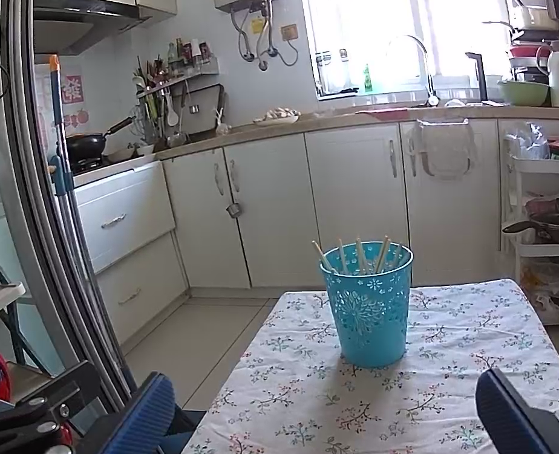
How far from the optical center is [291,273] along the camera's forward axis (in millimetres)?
1652

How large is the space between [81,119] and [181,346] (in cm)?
141.8

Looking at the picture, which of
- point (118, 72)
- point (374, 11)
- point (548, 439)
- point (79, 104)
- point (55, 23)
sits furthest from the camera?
point (118, 72)

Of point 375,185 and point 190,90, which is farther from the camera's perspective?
point 190,90

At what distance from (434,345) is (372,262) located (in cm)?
16.5

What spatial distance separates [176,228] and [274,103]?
2.813ft

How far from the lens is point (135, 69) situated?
2.07 meters

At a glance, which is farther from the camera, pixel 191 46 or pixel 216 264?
pixel 191 46

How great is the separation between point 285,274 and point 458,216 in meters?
0.79

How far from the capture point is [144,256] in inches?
62.87

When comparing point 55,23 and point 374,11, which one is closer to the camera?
point 55,23

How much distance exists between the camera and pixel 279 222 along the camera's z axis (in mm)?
1594

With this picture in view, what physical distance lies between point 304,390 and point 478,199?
3.583ft

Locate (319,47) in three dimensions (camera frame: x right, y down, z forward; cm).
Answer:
(18.9, -99.2, 186.7)

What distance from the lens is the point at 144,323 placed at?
1576 mm

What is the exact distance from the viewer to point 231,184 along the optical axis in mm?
1617

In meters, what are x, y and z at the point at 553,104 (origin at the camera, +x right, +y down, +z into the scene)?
(1.036, -0.523, 1.102)

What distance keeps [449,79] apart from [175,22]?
165.4 centimetres

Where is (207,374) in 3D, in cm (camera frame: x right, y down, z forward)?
(-27.5, 52.9, 126.7)

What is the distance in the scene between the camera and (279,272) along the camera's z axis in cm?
167.2

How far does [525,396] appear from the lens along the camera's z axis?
355 millimetres

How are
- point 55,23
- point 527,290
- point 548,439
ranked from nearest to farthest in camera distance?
point 548,439, point 527,290, point 55,23

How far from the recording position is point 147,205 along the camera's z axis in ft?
5.28
